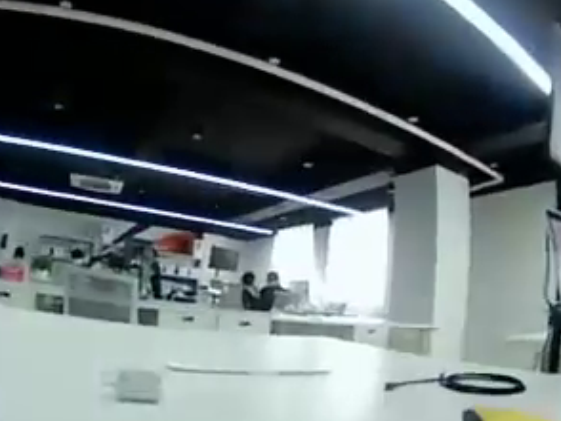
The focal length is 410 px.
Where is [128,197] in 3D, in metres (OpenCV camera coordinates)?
(-2.192, -0.211, 5.556)

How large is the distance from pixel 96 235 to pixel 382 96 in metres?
4.23

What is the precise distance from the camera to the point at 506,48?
2.29 meters

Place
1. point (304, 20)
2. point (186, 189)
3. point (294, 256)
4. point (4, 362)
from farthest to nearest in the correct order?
point (294, 256) > point (186, 189) > point (304, 20) > point (4, 362)

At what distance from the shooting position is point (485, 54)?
2941 mm

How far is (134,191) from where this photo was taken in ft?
18.32

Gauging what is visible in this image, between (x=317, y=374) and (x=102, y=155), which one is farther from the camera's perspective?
(x=102, y=155)

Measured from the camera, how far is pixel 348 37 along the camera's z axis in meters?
2.96

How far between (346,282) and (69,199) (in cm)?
432.4

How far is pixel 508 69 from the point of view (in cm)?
307.3

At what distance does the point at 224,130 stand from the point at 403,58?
7.229 ft

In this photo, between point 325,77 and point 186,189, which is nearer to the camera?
point 325,77

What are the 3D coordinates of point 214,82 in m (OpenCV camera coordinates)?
(-0.591, -1.204, 3.608)

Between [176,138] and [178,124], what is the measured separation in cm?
32.0

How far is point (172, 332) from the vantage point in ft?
3.50

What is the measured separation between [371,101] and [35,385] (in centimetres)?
385.6

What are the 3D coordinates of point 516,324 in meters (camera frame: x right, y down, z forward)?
(3.162, 1.420, 4.495)

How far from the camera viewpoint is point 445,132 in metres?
4.23

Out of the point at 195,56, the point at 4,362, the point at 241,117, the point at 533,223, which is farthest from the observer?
the point at 533,223

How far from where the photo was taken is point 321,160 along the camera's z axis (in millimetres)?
5212

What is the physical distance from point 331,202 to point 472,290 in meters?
2.51

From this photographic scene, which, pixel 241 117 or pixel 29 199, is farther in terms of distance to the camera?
pixel 29 199

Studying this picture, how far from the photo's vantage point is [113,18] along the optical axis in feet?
8.28
